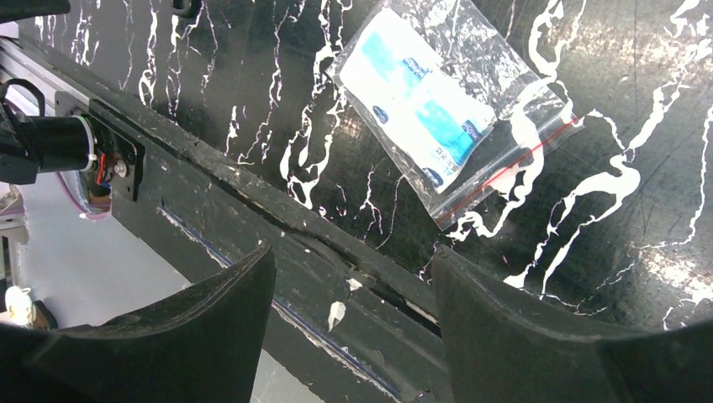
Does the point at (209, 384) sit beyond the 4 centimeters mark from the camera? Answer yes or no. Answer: yes
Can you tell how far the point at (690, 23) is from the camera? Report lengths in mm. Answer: The estimated depth of the point at (690, 23) from the camera is 146 millimeters.
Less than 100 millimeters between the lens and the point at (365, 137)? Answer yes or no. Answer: no
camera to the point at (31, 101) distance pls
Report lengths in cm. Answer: The point at (31, 101) appears at a camera distance of 52.8 centimeters.
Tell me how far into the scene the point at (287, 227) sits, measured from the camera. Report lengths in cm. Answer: The point at (287, 227) lies at roughly 29.8 centimeters from the camera.
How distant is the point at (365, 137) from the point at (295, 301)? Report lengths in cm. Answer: The Euclidean distance from the point at (295, 301) to the point at (365, 137) measures 15.2 centimeters.
